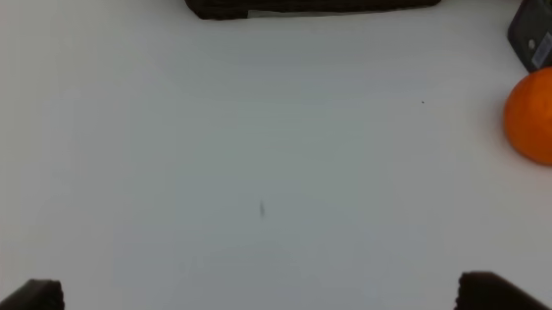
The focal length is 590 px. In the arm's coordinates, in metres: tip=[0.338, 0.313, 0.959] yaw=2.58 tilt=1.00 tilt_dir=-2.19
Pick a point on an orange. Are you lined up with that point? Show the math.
Orange: pixel (530, 116)
Where the gripper would land, going straight down: below the image
Gap right in the image ≈ 0.230 m
Gap up in the image ≈ 0.224 m
Image right, in the arm's axes = (cos(yaw), sin(yaw)) = (cos(2.58), sin(2.58)) = (-0.846, 0.533)
Image up, in the arm's axes = (-sin(yaw), cos(yaw)) = (-0.533, -0.846)
Move = gap right × image right + gap up × image up = 0.230 × (-0.846, 0.533) + 0.224 × (-0.533, -0.846) = (-0.314, -0.067) m
New position = tip + move = (0.338, 0.313) + (-0.314, -0.067) = (0.024, 0.246) m
Distance to move = √((-0.314)² + (-0.067)²) = 0.321 m
Lined up (within 0.02 m)? 0.321 ≥ 0.02, so no
